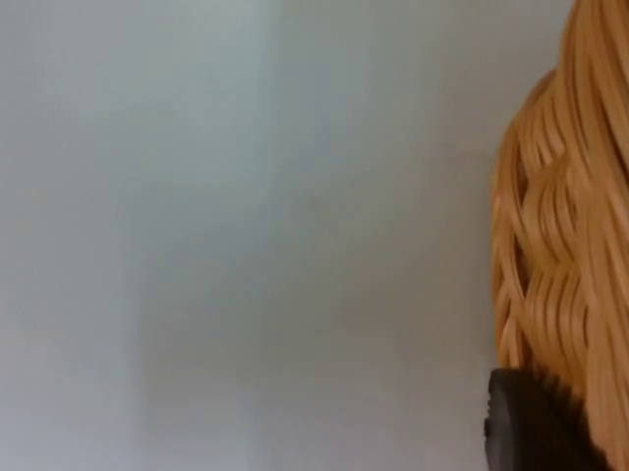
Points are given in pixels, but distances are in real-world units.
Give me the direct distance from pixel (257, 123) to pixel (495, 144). I'd say 0.061 m.
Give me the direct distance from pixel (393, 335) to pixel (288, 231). I'd say 0.036 m.
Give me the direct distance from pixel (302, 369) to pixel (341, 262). I'd say 0.026 m.
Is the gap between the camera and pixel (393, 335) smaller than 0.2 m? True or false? true
